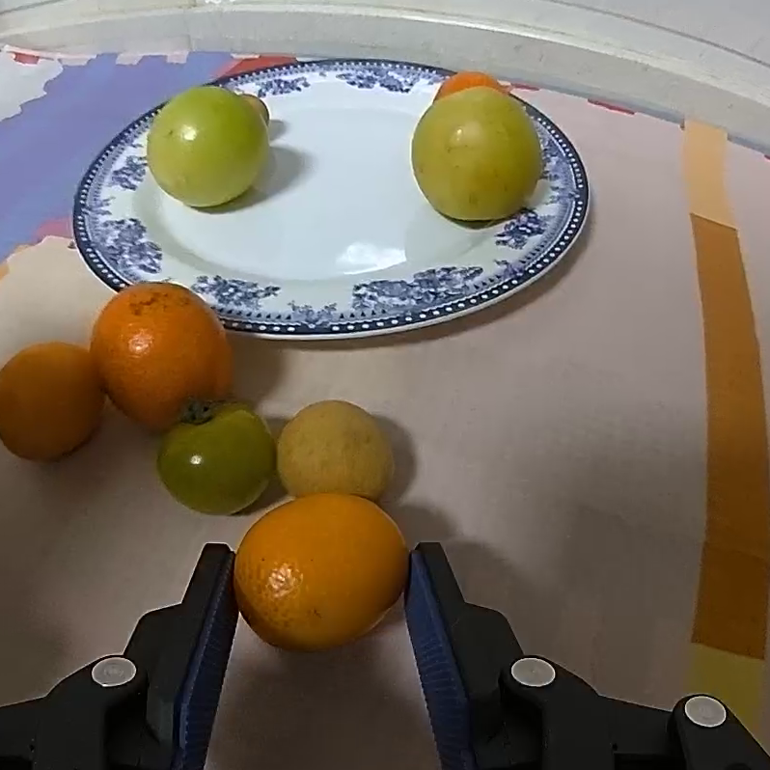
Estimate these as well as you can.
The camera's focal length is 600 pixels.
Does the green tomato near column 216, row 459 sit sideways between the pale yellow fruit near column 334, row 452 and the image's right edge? no
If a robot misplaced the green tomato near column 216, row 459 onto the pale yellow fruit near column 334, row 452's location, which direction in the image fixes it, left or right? left
